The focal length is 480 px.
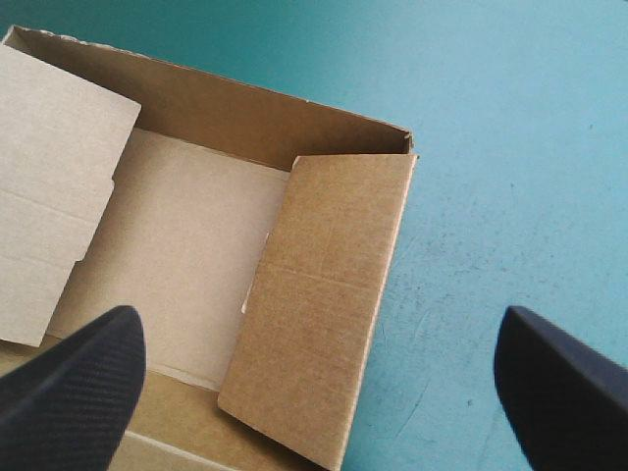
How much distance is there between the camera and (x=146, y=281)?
0.375 metres

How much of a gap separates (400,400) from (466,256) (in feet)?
0.392

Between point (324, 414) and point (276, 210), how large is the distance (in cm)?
18.0

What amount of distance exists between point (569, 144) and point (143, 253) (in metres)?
0.358

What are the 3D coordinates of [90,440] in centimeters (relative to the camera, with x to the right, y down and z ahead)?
(-4.4, 4.5, 9.7)

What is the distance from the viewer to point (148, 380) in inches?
13.27

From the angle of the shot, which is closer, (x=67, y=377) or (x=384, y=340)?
(x=67, y=377)

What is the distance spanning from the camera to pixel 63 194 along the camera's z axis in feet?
1.003

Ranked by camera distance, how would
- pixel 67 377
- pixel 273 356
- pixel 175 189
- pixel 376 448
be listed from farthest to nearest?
pixel 175 189 → pixel 376 448 → pixel 273 356 → pixel 67 377

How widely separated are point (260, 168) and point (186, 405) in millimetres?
189

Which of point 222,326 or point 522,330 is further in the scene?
point 222,326

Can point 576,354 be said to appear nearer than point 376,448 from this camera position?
Yes

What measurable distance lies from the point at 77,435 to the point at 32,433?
0.016 metres

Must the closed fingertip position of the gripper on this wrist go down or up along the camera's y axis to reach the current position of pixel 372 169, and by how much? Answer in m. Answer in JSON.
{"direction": "up", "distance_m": 0.059}

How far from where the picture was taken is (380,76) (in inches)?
16.93

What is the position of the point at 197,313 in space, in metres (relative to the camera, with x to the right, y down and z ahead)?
(-0.087, 0.076, 0.368)

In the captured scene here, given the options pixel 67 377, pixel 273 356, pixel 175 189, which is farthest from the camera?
pixel 175 189

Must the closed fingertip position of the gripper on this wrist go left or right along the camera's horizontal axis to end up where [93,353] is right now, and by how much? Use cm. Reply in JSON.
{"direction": "left", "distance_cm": 4.5}

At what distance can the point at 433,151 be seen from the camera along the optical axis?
40.7cm

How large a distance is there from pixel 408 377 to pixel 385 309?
0.166ft

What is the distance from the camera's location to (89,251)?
0.383m

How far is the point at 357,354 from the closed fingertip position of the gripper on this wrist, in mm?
136

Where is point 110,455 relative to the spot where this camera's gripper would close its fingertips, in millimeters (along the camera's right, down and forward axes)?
(-45, 21, -16)

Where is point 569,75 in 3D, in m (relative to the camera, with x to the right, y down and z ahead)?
(0.224, -0.120, 0.427)

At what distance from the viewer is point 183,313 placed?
36.8cm

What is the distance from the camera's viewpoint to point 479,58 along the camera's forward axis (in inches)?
17.06

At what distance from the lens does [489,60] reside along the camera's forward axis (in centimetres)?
43.3
